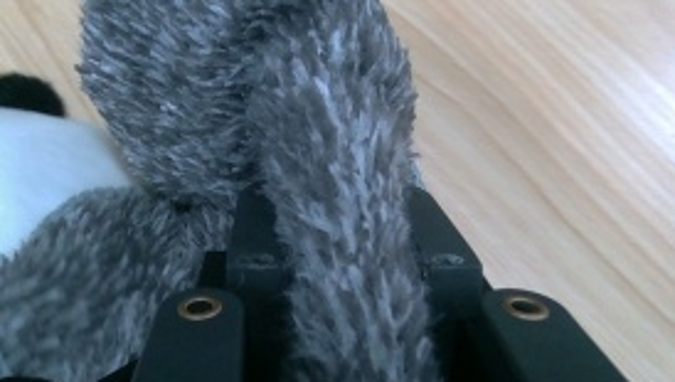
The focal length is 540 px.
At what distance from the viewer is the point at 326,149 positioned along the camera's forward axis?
83mm

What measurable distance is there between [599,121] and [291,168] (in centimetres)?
19.7

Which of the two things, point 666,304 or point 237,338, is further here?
point 666,304

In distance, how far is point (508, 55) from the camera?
246 millimetres

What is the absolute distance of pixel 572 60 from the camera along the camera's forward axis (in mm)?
247

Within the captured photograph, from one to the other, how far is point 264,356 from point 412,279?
0.02 meters

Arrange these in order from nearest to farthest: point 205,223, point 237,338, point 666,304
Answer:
point 237,338 < point 205,223 < point 666,304

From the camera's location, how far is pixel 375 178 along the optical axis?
0.271ft

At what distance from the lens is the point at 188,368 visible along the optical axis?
59mm

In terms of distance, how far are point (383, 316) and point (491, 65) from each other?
0.20 meters

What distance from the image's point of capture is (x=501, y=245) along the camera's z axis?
0.22m

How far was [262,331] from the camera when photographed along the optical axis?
0.08m

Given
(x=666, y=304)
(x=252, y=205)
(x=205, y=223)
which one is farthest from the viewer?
(x=666, y=304)

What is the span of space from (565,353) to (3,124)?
13.7cm

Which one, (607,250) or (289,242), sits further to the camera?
(607,250)

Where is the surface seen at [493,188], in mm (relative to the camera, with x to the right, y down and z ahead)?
(63, -1, 226)

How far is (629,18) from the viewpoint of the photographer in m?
0.26

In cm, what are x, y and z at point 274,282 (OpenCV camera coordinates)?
(-0.9, 1.3, 7.7)

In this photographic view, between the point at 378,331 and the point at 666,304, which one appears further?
the point at 666,304

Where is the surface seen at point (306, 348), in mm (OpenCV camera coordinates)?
(-4, 22, 74)

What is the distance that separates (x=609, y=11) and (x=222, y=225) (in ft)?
0.72

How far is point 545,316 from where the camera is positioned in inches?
2.88
